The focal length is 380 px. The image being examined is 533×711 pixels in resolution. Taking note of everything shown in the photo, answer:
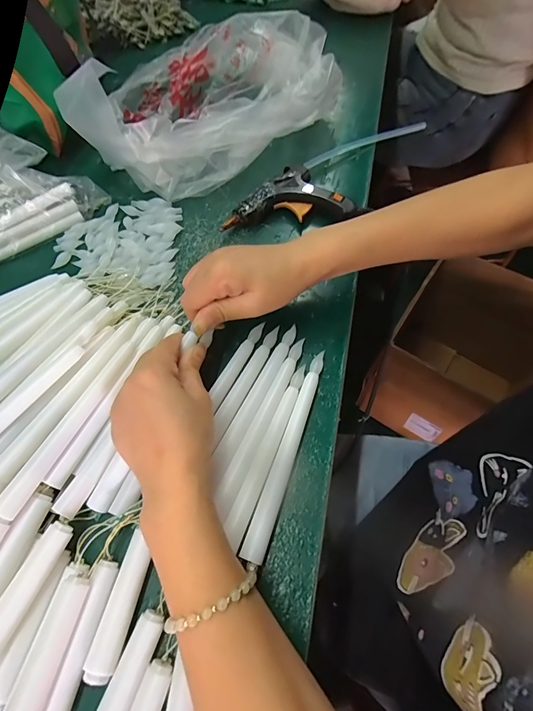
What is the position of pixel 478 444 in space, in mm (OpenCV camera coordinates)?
(205, 85, 364)

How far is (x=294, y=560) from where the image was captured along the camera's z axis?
0.271 metres

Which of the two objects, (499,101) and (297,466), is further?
(499,101)

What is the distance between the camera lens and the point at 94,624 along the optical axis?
250 mm

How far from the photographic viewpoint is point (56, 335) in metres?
0.311

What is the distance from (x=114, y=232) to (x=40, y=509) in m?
0.284

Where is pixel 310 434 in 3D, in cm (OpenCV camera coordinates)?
(3.6, 6.5, 31.0)

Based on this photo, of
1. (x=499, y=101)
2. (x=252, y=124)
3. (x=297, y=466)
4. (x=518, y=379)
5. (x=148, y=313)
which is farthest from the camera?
(x=499, y=101)

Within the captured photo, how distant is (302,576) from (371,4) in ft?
2.595

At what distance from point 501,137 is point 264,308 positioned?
3.235 ft

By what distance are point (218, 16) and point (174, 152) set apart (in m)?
0.501

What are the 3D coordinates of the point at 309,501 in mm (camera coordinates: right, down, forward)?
(33, 112, 290)

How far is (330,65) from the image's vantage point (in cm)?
44.1

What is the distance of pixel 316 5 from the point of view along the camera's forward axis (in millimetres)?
637

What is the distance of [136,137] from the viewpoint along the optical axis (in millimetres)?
391

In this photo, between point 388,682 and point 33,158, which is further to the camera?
point 33,158

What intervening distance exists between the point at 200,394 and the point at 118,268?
7.57 inches

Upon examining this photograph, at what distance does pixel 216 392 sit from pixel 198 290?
8.8 centimetres

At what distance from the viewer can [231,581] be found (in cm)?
21.8

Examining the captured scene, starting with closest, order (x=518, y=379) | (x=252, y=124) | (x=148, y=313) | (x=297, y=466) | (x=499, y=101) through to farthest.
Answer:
(x=297, y=466)
(x=148, y=313)
(x=252, y=124)
(x=518, y=379)
(x=499, y=101)

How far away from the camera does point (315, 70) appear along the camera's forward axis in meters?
0.457

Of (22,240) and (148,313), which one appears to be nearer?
(148,313)

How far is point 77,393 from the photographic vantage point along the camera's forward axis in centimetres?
30.0
